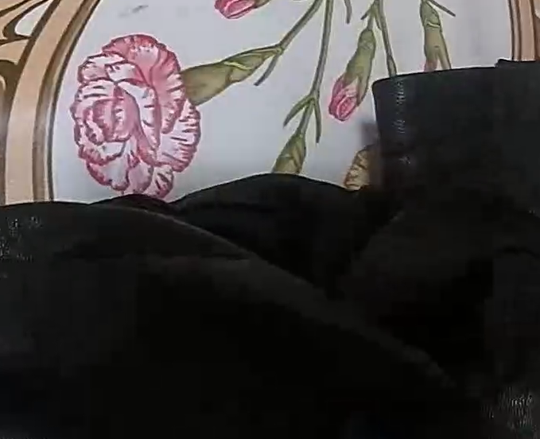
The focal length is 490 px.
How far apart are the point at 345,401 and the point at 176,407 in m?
0.04

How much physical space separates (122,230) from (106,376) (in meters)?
0.03

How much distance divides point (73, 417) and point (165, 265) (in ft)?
0.14

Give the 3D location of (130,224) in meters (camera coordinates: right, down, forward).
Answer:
(-0.032, 0.001, 0.108)

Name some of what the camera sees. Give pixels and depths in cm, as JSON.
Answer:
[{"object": "black leather jacket", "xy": [58, 347], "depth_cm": 9.9}]

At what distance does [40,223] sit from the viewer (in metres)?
0.10

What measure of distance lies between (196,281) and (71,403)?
0.04 metres

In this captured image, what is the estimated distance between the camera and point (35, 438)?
9.4 centimetres

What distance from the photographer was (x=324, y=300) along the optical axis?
0.11 m

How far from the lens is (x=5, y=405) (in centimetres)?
9.3

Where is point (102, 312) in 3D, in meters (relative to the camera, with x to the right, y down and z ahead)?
(-0.037, 0.021, 0.102)

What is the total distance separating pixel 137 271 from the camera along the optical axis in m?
0.10

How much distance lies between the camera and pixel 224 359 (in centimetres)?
10.6

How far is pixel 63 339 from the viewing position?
9.9 cm

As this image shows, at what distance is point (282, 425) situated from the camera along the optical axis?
0.11 m
